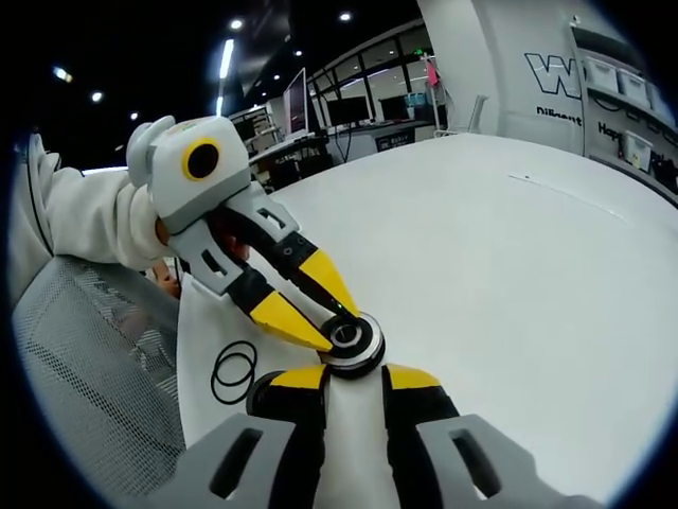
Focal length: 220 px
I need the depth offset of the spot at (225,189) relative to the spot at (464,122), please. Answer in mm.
about -1642mm

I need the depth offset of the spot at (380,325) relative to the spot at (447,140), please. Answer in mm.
about -565mm

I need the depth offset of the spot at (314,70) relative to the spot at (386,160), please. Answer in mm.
about 2955mm

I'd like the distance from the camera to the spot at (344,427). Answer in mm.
about 100mm

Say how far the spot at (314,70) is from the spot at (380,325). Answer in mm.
about 5405mm

